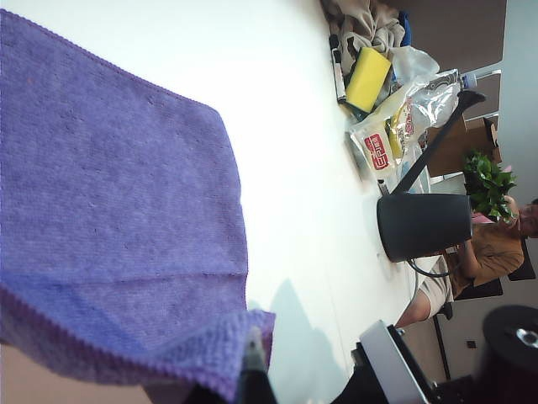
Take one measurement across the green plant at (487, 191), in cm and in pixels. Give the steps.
Real span ≈ 18.8 cm
Opposite edges: (486, 215), (490, 161)
Apparent span = √((490 - 486)² + (215 - 161)²) = 54 px
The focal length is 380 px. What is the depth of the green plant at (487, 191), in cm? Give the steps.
Distance from the camera = focal length × real span / apparent span = 380 × 18.8 / 54 = 132.3 cm
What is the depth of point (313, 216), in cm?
52.7
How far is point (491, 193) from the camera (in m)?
1.321
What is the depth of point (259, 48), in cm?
48.3
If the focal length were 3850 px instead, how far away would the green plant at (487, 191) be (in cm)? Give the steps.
Distance from the camera = focal length × real span / apparent span = 3850 × 18.8 / 54 = 1340.4 cm
